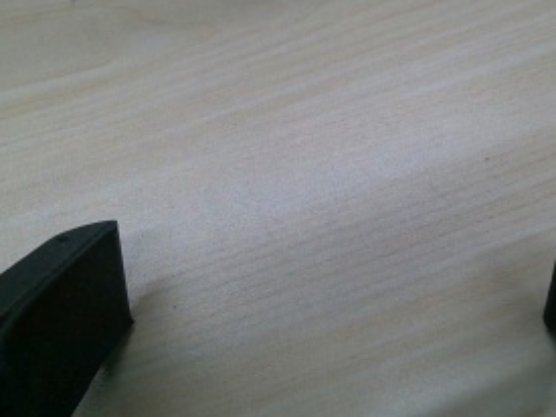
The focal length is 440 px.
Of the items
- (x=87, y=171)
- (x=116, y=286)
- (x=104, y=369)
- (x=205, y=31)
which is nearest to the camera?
(x=116, y=286)

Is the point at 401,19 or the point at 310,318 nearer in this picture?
the point at 310,318

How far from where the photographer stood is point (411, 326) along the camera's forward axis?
0.104 meters

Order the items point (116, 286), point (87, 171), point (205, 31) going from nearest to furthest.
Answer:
point (116, 286)
point (87, 171)
point (205, 31)

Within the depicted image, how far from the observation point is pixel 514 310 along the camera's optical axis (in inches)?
4.09

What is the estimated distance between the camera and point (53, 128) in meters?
0.130

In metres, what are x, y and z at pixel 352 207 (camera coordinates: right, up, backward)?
(0.020, 0.000, -0.116)

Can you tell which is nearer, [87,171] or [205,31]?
[87,171]

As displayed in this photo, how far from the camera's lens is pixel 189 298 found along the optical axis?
109mm

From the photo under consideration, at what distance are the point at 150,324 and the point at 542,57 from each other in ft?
0.452

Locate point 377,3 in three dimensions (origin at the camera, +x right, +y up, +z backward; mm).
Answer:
(33, 69, -146)

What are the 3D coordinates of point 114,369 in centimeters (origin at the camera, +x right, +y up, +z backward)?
(-3.8, -3.8, -10.3)

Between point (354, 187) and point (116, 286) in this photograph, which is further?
point (354, 187)

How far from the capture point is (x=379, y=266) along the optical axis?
4.33 inches

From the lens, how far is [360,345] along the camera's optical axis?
0.103 metres

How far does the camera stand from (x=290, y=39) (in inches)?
5.54

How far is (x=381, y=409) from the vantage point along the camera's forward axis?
0.320 feet

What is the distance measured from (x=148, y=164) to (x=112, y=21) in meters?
0.059

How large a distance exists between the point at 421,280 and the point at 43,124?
11.5 centimetres

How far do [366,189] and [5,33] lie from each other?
0.422 feet

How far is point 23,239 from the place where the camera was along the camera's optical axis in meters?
0.116

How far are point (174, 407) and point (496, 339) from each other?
7.7cm

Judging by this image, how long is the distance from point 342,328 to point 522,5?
0.404ft
